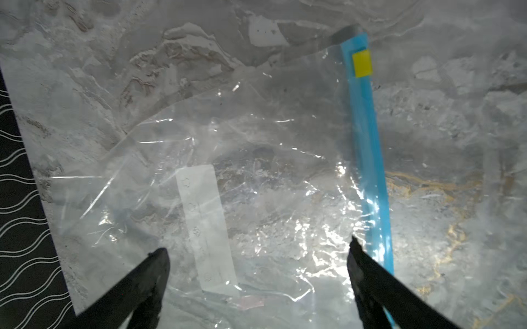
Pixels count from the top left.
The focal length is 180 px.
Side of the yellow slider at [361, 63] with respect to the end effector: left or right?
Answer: Measured against the claw, the yellow slider at [361, 63] lies right.
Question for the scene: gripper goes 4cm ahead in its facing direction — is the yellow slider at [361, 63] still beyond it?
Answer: Yes
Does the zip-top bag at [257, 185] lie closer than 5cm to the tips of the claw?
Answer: No
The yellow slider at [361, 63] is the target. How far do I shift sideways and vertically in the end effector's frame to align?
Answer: Aligning the claw with the yellow slider at [361, 63] in the tool frame takes 7.0cm to the right and 8.3cm up.
